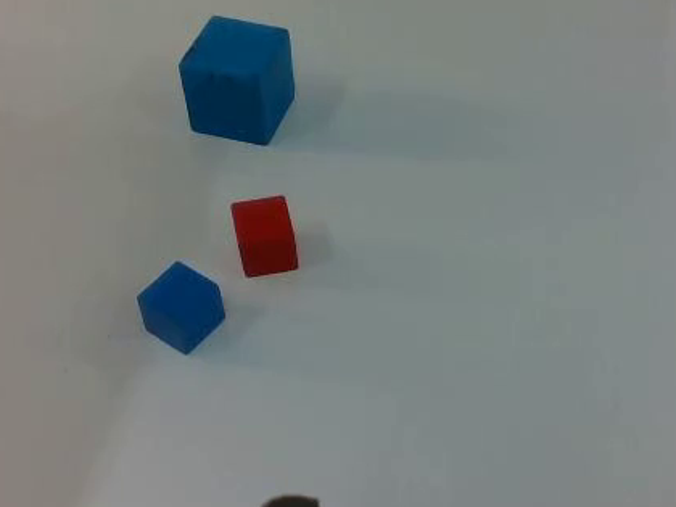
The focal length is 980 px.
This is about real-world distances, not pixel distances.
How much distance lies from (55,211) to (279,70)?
0.503ft

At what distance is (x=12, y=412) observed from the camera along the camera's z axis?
47.3 cm

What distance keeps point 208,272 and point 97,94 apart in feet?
0.590

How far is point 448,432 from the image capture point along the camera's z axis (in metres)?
0.451

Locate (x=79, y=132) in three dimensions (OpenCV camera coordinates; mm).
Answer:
(-159, -74, 615)

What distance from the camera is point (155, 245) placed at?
0.544 metres

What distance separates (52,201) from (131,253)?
6.7cm

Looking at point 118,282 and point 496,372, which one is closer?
point 496,372

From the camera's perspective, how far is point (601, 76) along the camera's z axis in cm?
62.6

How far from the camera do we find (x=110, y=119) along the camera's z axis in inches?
24.49

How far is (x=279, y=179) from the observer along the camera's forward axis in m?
0.577

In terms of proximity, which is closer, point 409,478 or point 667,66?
point 409,478

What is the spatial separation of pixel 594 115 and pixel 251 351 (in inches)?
10.42

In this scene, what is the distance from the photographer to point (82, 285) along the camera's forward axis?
52.7 cm

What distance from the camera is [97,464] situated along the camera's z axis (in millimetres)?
450

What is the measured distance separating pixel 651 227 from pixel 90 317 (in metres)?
0.303

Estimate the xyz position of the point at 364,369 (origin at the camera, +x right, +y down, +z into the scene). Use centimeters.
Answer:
(1.3, 5.7, 47.8)

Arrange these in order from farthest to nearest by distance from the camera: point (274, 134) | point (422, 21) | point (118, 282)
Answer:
point (422, 21) > point (274, 134) > point (118, 282)

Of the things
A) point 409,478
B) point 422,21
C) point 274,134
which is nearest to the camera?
point 409,478

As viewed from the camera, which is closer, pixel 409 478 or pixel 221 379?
pixel 409 478

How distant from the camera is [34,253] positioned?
0.546 metres

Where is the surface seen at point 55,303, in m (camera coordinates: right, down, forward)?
(-0.148, 0.026, 0.520)

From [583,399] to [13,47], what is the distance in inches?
17.79
